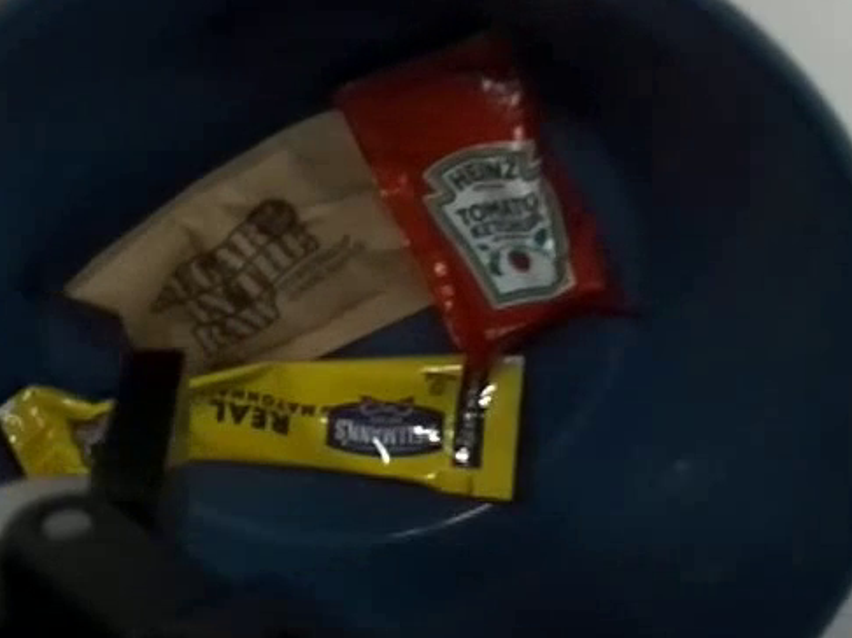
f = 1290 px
Question: Looking at a see-through print of this image from behind, is the brown sachet @ column 260, row 276 to the right or left of the red sachet @ column 486, row 209?
1) right
2) left
Answer: 1) right

Question: If this image were projected onto a thin translucent screen, which side of the brown sachet @ column 260, row 276 would the red sachet @ column 486, row 209 seem to be on, left or right, to someone standing behind the screen?
1) left
2) right
Answer: 1) left

